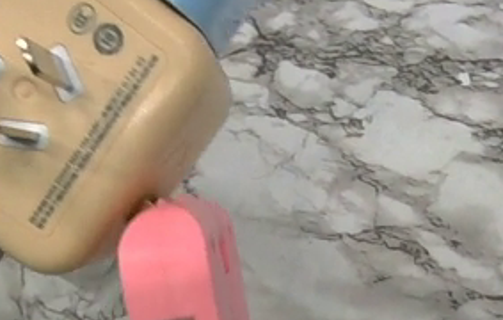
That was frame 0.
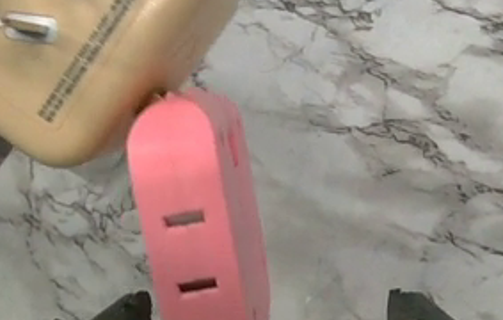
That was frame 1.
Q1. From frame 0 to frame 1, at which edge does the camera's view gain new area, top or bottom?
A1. bottom

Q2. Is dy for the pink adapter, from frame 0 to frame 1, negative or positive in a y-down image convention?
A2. negative

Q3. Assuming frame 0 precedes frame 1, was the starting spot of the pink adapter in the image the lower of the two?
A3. yes

